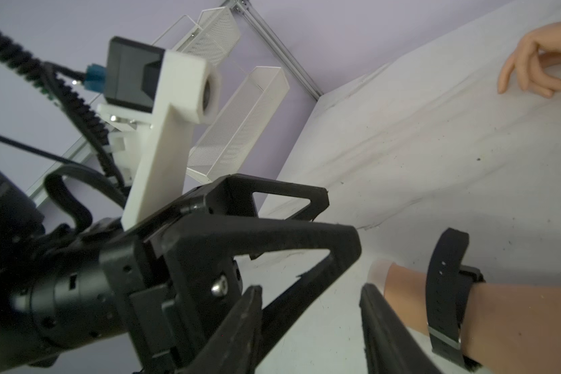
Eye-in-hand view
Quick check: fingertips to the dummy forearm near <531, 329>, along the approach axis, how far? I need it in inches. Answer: 1.1 inches.
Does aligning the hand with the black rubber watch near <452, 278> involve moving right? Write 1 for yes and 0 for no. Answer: 1
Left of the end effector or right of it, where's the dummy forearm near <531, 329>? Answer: Right.
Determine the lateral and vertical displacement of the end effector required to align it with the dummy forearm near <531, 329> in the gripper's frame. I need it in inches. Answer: Right: 5.7 inches, down: 2.6 inches.
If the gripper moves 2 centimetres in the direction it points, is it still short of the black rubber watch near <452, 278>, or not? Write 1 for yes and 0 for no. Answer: 1
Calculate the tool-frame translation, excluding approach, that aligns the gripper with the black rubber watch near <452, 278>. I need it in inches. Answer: Right: 4.0 inches, down: 1.9 inches.
